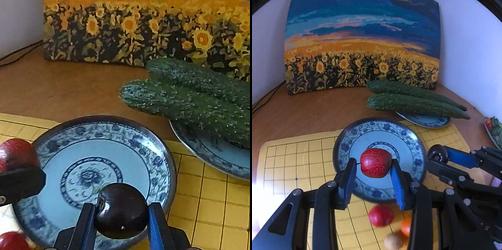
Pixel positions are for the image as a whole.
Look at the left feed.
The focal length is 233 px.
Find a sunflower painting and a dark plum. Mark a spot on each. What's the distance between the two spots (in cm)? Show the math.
Sunflower painting: at (191, 5), depth: about 27.1 cm
Dark plum: at (122, 211), depth: about 10.7 cm
Gap across the image: about 25.0 cm
Depth gap = 27.1 - 10.7 = 16.4 cm
Straight-line distance = sqrt(gap across the image^2 + depth gap^2) = sqrt(25.0^2 + 16.4^2) = 29.9 cm
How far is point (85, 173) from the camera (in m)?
0.212
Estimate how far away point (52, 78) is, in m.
0.351
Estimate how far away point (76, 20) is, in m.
0.338
